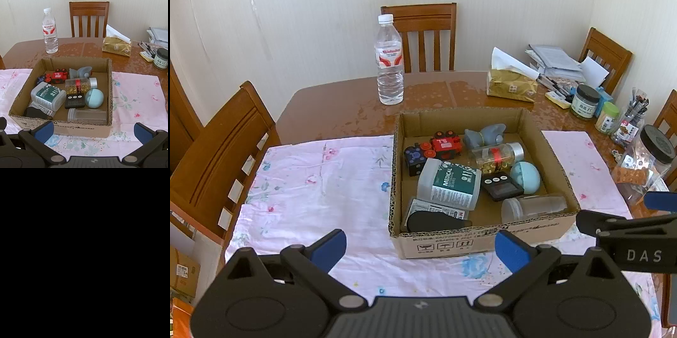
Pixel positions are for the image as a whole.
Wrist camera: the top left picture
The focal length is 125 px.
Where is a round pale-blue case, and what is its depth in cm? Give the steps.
Location: (94, 98)
Edges: (84, 98), (104, 98)
Size in pixels = 104 - 84 = 20 px
True size ≈ 5.2 cm
Distance = focal length · true size / size in pixels = 125 · 5.2 / 20 = 32.5 cm
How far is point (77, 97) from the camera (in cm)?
34.2
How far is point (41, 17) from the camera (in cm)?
108.2
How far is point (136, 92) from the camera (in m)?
0.405
